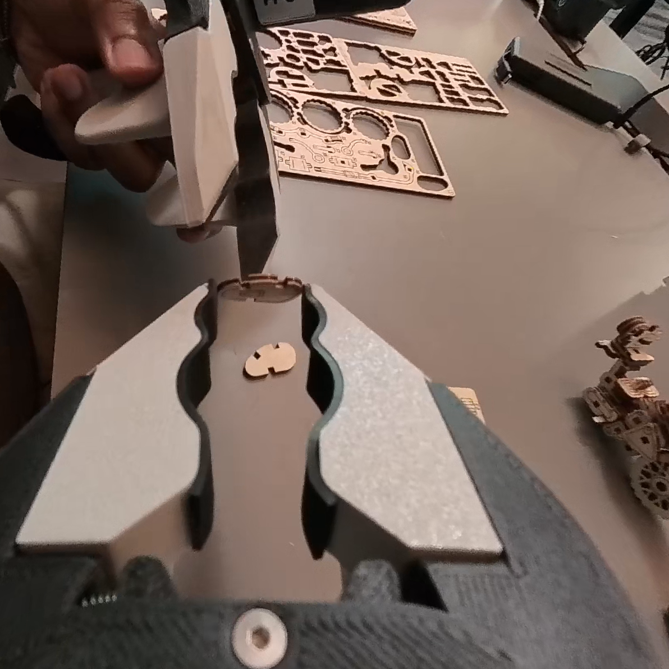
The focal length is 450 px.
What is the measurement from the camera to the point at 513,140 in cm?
45.2

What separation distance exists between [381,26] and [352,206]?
0.290m

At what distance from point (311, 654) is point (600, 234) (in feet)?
1.454

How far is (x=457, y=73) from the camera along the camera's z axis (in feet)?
1.575

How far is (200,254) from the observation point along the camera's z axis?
0.240m

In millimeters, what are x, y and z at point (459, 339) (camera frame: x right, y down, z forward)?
(71, 3, 286)

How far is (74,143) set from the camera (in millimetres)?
196

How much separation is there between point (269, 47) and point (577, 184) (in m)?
0.302

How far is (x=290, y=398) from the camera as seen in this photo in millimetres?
218

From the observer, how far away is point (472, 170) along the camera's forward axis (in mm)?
397

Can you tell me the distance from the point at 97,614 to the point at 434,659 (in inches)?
1.47

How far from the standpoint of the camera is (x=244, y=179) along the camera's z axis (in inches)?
6.96

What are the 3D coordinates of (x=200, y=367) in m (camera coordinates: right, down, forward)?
(-0.032, 0.008, 0.101)

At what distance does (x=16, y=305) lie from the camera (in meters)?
0.225

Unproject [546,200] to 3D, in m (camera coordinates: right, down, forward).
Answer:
(0.173, -0.114, 0.416)

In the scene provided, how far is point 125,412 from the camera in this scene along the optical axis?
0.079 meters
